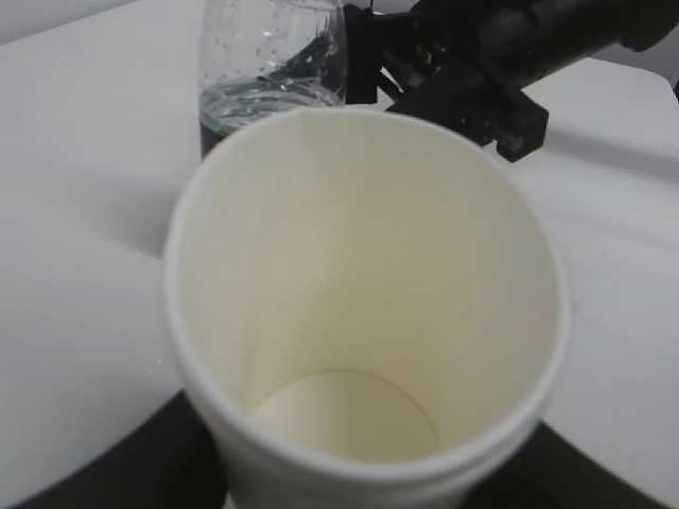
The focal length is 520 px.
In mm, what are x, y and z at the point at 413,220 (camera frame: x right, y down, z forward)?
(16, -4, 115)

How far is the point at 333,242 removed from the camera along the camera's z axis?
0.13 meters

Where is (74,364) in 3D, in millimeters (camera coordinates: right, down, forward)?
(-103, 50, 206)

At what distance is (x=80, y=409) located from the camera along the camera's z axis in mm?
192

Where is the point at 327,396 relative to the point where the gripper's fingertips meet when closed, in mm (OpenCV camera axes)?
(-6, 17, 39)

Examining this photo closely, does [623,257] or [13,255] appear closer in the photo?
[13,255]

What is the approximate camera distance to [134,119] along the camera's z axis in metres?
0.37

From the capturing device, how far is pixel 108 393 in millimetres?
198

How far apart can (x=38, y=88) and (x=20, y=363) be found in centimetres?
25.5

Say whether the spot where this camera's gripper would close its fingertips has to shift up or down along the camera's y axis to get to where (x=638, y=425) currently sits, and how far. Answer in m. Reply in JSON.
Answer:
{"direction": "down", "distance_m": 0.050}

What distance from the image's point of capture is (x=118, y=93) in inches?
15.62

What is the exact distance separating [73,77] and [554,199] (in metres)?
0.37

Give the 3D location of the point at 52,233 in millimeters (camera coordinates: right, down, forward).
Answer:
(-143, -2, 262)

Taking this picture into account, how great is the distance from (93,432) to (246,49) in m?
0.14

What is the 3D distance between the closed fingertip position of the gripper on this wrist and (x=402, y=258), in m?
0.03

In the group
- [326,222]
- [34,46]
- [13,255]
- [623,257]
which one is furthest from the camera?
[34,46]

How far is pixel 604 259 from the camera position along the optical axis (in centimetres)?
32.3

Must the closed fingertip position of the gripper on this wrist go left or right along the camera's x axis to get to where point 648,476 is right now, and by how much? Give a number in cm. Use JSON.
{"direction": "right", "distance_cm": 12.2}

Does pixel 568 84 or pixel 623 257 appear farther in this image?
pixel 568 84

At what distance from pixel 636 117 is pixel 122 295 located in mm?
505

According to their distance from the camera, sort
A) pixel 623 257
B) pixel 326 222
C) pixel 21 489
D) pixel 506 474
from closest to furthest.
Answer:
pixel 506 474, pixel 326 222, pixel 21 489, pixel 623 257

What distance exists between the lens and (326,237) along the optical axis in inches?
4.90

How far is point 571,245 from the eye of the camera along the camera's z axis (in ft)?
1.09

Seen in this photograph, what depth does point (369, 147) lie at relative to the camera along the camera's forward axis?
108mm

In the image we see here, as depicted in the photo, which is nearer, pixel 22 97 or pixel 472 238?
pixel 472 238

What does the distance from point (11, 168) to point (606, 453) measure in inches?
13.18

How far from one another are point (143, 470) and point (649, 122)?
0.57 meters
